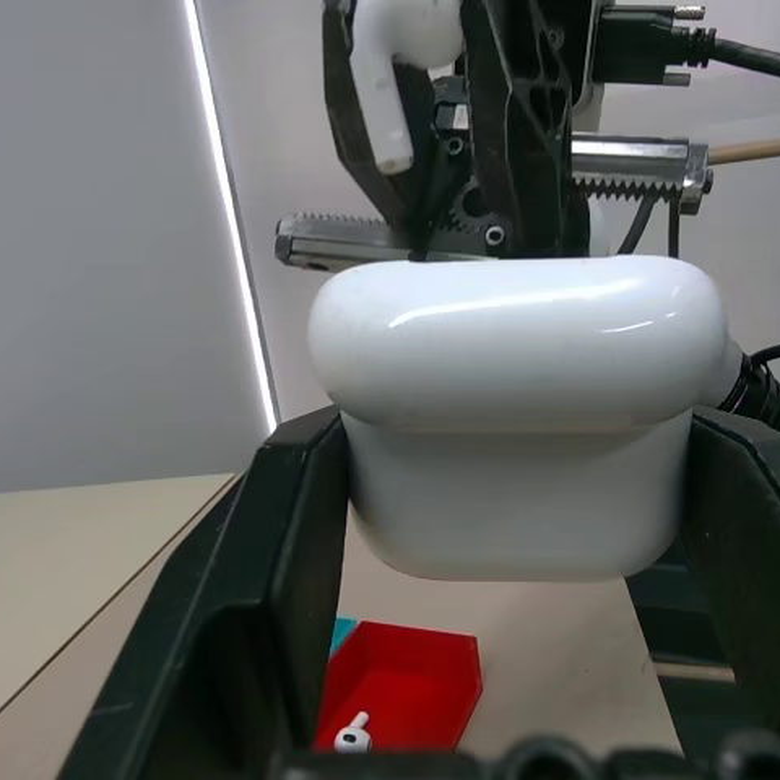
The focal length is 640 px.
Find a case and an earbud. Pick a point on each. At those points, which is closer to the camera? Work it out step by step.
Case: at (514, 423), depth ≈ 7.9 cm
Earbud: at (392, 83), depth ≈ 11.8 cm
Comparison: 7.9 < 11.8
Answer: case
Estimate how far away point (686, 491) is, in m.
0.09
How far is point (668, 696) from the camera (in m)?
0.32
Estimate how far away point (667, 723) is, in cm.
30.0
